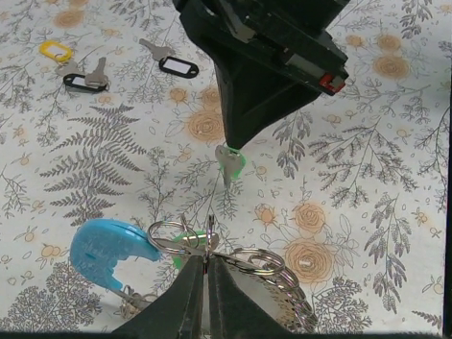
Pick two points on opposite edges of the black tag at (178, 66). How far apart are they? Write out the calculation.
Actual size ≈ 4.6 cm
Endpoints: (160, 61), (197, 73)
Apparent size = sqrt((197 - 160)^2 + (73 - 61)^2) = 39 px
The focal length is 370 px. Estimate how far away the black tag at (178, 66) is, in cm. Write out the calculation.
Distance = focal length * actual size / apparent size = 370 * 4.6 / 39 = 43.6 cm
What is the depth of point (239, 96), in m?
0.231
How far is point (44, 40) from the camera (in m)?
0.459
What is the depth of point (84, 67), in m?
0.432
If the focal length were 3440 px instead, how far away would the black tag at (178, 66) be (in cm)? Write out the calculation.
Distance = focal length * actual size / apparent size = 3440 * 4.6 / 39 = 405.7 cm
